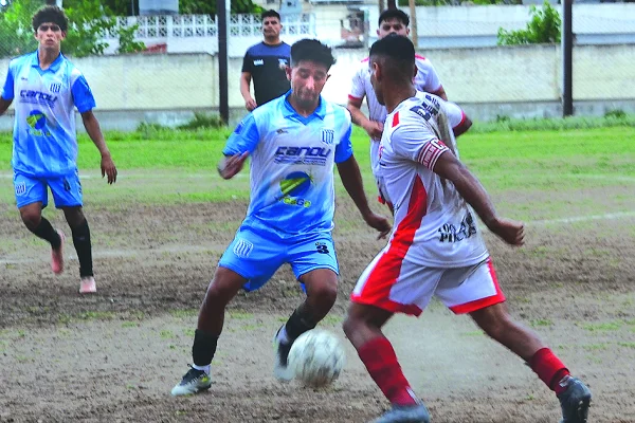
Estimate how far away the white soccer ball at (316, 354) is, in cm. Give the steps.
Opposite edges: (316, 328), (316, 389)
Real size ≈ 30.3 cm
Size in the image = 389 − 328 = 61 px
Focal length ≈ 2080 px
Distance = focal length × real size / size in the image = 2080 × 30.3 / 61 = 1033.2 cm
